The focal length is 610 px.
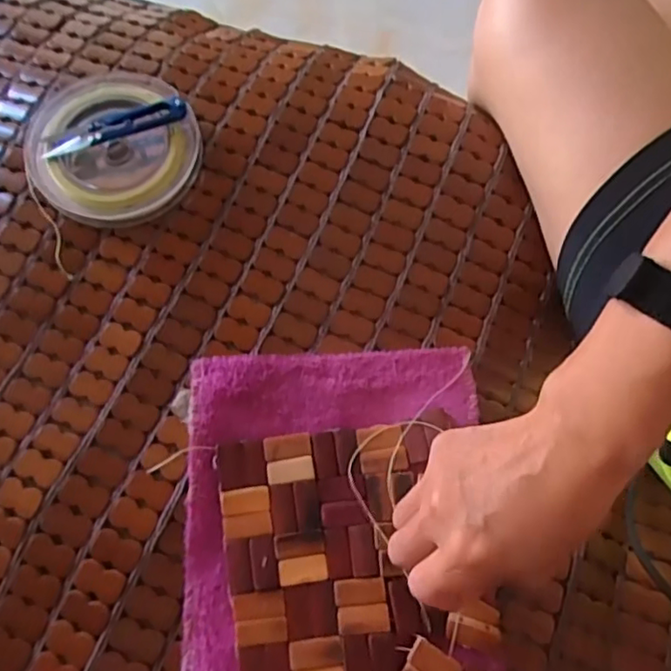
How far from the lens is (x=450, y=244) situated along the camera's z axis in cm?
42.6

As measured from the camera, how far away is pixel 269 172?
1.420 ft

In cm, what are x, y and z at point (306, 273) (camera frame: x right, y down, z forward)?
(-2.0, -4.2, 41.3)

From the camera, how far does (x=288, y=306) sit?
0.405 metres

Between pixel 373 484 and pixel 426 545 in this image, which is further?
pixel 373 484

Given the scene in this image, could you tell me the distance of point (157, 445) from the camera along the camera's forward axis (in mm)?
370

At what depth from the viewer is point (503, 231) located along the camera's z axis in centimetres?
43.0

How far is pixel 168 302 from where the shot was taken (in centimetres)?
40.0

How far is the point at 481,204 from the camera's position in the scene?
43.1 centimetres

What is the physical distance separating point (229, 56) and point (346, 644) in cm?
42.1

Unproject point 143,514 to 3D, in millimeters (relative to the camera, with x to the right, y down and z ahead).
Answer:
(-111, 104, 353)

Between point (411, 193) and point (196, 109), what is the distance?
169mm

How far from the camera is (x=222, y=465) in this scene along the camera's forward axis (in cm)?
36.0

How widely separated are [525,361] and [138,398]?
25.3 centimetres

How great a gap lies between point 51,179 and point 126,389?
0.154 meters

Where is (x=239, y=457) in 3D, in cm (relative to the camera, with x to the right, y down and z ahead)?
(-5.7, 7.2, 36.3)

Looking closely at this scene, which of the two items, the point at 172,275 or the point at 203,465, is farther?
the point at 172,275

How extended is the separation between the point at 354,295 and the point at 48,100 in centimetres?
27.0

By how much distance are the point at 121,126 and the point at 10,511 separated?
255mm

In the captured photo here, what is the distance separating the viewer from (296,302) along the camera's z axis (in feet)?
1.333

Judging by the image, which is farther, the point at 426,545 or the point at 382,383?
the point at 382,383

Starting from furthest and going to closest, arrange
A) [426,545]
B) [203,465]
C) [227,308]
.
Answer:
[227,308] → [203,465] → [426,545]

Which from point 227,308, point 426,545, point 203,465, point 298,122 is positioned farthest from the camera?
point 298,122
